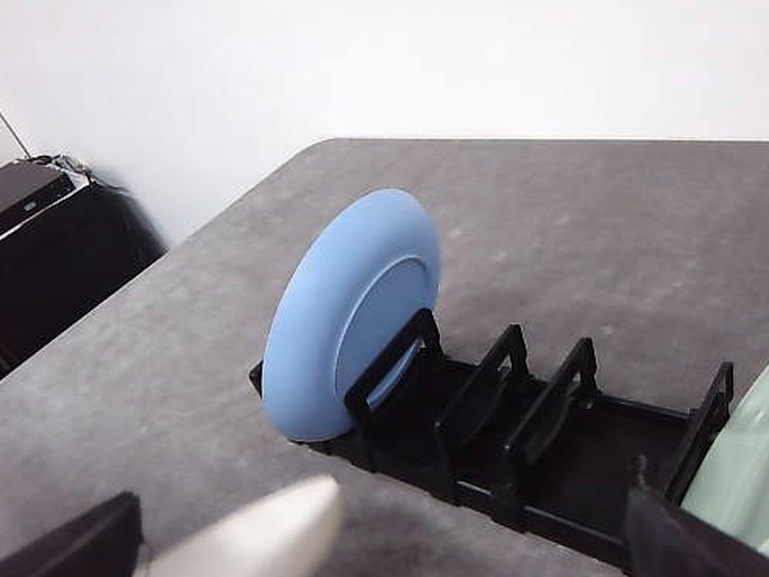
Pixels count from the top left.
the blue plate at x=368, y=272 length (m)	0.182
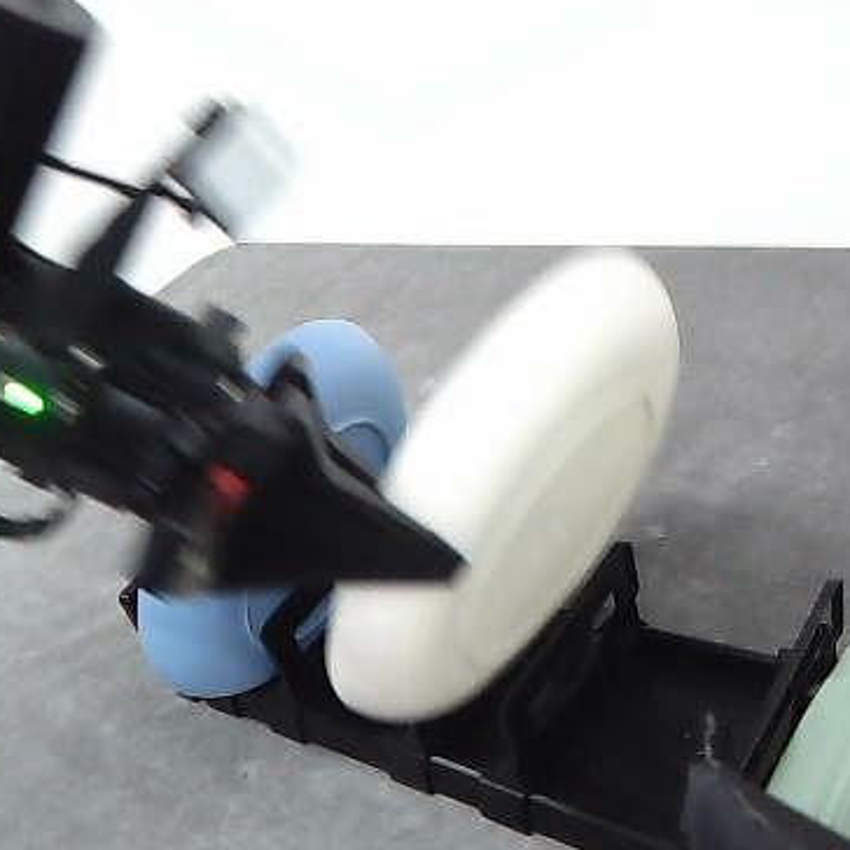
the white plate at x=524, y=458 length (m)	0.174
